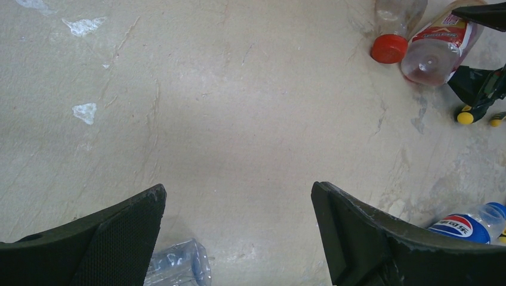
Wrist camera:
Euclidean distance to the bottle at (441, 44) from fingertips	0.32 m
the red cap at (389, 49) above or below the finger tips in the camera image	above
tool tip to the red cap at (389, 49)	0.29 m
